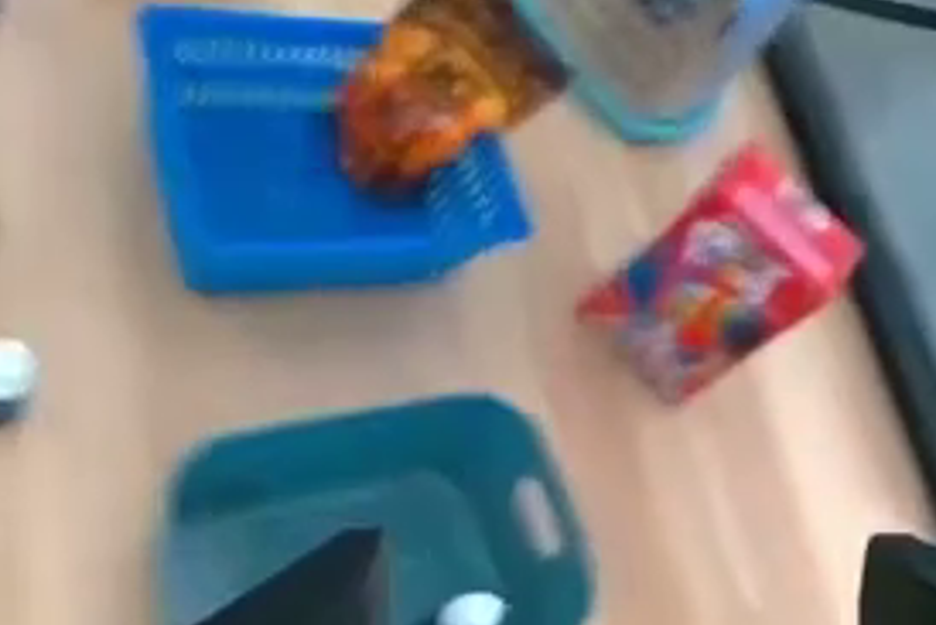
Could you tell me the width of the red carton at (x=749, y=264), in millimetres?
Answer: It measures about 69 millimetres.
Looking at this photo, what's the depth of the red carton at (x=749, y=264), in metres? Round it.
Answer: Estimated at 0.49 metres.
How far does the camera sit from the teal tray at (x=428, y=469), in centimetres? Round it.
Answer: Around 48 centimetres.
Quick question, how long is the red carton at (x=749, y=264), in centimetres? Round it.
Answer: That's around 12 centimetres.
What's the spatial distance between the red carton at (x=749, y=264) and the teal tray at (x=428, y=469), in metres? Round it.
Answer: roughly 0.17 metres
